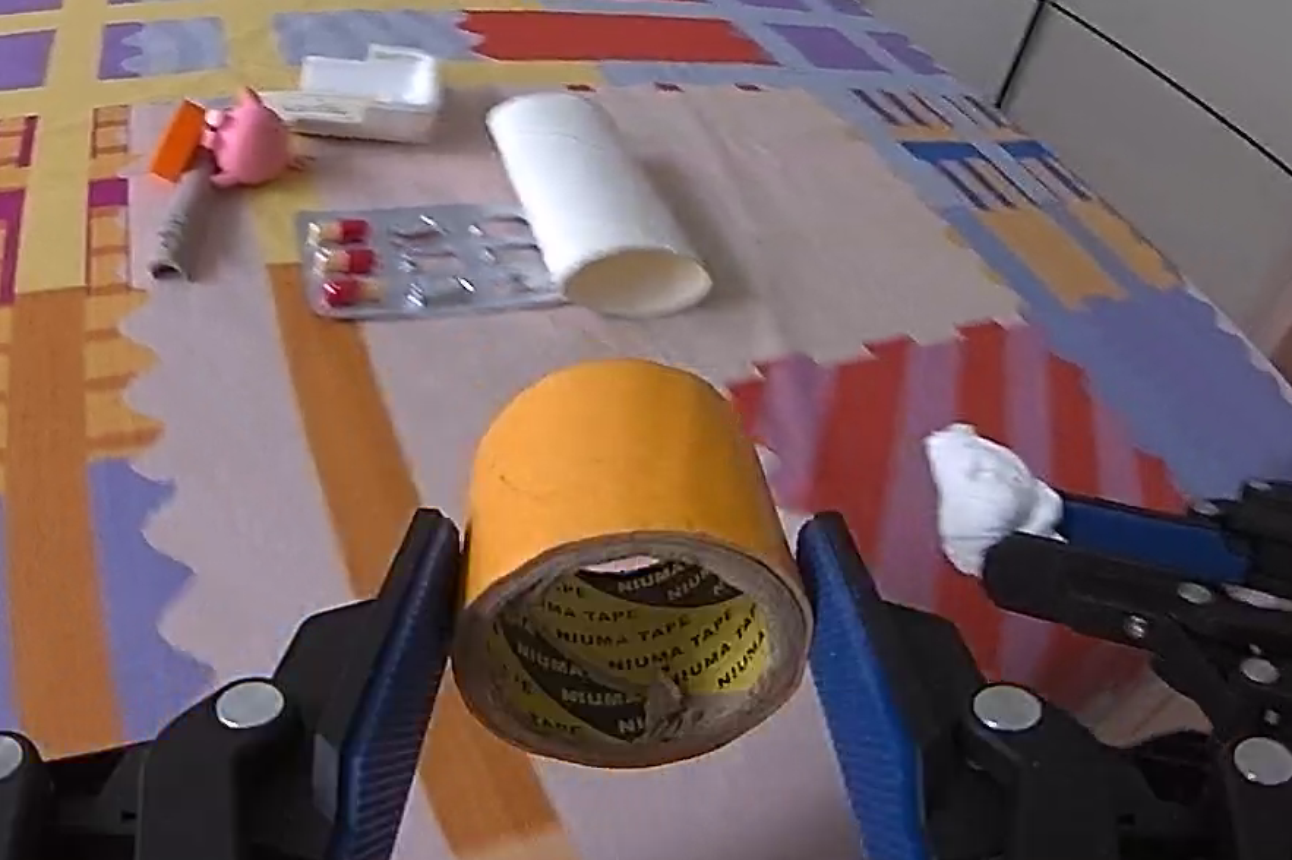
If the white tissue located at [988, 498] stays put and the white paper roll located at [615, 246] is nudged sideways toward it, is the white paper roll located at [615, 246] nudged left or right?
Right.
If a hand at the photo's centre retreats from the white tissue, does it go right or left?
Left.
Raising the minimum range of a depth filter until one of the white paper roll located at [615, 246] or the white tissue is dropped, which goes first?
The white tissue.
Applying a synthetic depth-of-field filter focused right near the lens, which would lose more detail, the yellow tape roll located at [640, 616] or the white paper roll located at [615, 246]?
The white paper roll.
